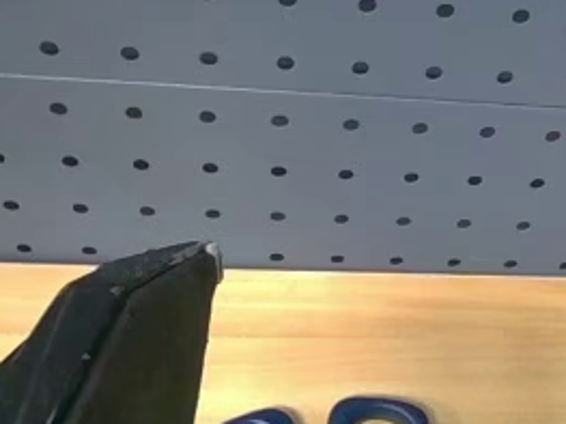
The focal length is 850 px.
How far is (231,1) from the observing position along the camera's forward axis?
0.854 feet

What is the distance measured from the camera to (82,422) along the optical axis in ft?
0.23

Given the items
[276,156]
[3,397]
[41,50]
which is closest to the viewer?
[3,397]

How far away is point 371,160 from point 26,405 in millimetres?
244

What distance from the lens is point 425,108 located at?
0.29 m

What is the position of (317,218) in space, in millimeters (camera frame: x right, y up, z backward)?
(14, -3, -333)

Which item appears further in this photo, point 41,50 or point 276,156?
point 276,156

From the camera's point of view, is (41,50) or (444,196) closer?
(41,50)

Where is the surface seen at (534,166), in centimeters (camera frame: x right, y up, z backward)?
(9.4, 1.7, -30.6)

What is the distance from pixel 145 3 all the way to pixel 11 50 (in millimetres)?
47

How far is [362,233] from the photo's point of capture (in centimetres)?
33.8

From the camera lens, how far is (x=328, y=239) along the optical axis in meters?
0.34

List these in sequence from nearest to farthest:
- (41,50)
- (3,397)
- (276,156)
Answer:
(3,397) < (41,50) < (276,156)

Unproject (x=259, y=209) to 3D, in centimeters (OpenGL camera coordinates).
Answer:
(-0.8, 0.1, -32.9)

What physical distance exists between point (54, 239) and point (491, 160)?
170 millimetres

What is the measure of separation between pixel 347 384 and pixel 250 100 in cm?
11.1

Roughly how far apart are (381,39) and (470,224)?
97 mm

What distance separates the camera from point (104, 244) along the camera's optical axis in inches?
13.66

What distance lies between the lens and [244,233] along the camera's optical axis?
0.34 metres

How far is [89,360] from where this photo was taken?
76 mm

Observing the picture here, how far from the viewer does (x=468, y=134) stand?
29.6 centimetres

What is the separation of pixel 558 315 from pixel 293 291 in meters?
0.11
